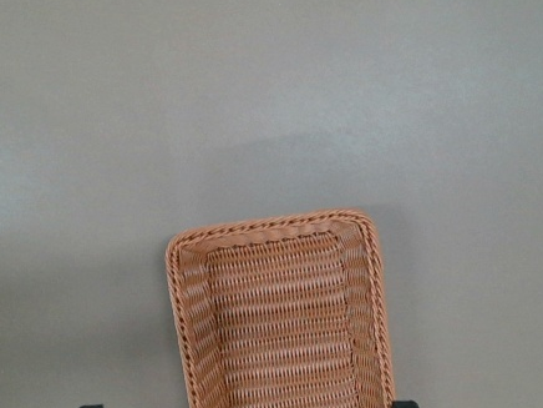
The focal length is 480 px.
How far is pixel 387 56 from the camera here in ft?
1.921

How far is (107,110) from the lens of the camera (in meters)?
0.600

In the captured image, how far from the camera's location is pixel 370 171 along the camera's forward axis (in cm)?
59.4

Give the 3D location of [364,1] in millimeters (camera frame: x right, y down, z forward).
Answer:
(110, -238, 583)

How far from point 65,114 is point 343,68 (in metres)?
0.343

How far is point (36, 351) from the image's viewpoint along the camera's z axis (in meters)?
0.618

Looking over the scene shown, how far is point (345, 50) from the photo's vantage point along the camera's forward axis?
58.7 centimetres

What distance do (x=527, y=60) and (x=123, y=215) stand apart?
0.527 metres

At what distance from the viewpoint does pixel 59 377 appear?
0.619 m

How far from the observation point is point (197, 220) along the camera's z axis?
1.983 ft

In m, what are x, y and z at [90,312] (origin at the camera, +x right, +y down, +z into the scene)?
(-0.232, 0.139, 0.614)

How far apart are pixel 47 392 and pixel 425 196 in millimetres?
548

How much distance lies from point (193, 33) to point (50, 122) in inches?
8.16

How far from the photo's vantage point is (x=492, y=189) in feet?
1.937

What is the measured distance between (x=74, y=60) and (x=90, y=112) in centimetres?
6.5

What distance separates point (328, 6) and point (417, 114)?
0.546ft

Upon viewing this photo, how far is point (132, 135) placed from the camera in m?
0.601

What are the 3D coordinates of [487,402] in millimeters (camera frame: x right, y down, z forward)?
(283, 259, 605)
